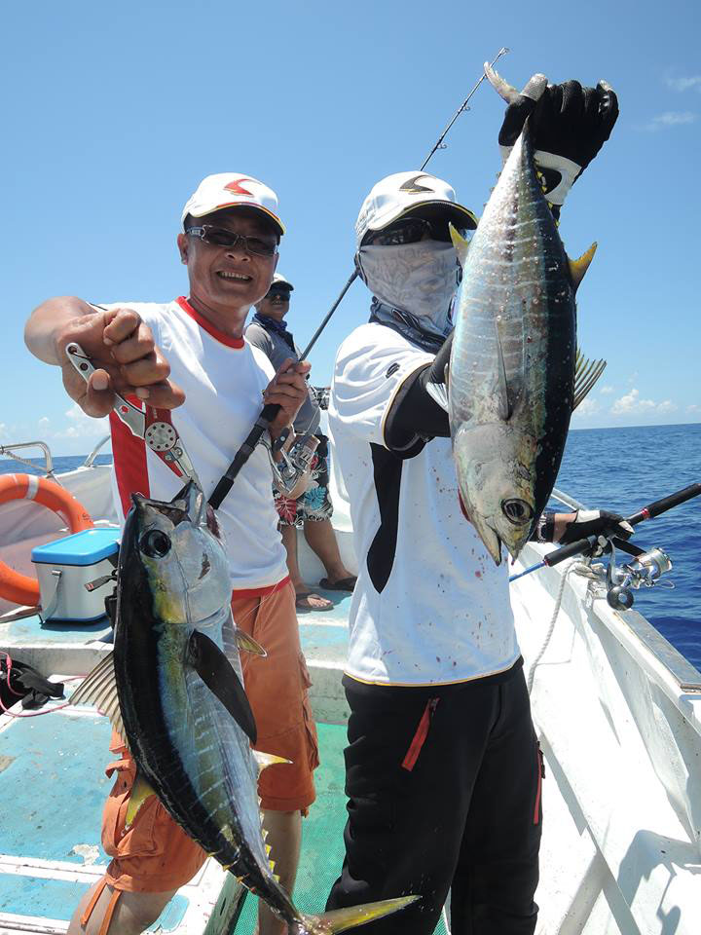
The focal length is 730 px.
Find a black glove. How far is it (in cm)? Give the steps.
Pixel: (562, 130)
Opposite edges: (535, 163), (605, 81)
Apparent size = sqrt((605 - 535)^2 + (163 - 81)^2) = 108 px
Real size ≈ 15.8 cm
Depth = focal length * real size / apparent size = 730 * 15.8 / 108 = 106.8 cm
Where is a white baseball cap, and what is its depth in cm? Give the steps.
Pixel: (408, 201)
Opposite edges: (360, 208), (471, 211)
Apparent size = sqrt((471 - 360)^2 + (211 - 208)^2) = 111 px
Real size ≈ 18.9 cm
Depth = focal length * real size / apparent size = 730 * 18.9 / 111 = 124.3 cm
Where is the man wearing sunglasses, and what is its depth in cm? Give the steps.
Pixel: (318, 492)
Opposite edges: (275, 276), (327, 609)
Apparent size = sqrt((327 - 275)^2 + (609 - 276)^2) = 337 px
Real size ≈ 149.0 cm
Depth = focal length * real size / apparent size = 730 * 149.0 / 337 = 322.8 cm
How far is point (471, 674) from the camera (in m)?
1.194
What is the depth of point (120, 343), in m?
0.946
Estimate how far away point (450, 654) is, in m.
1.192
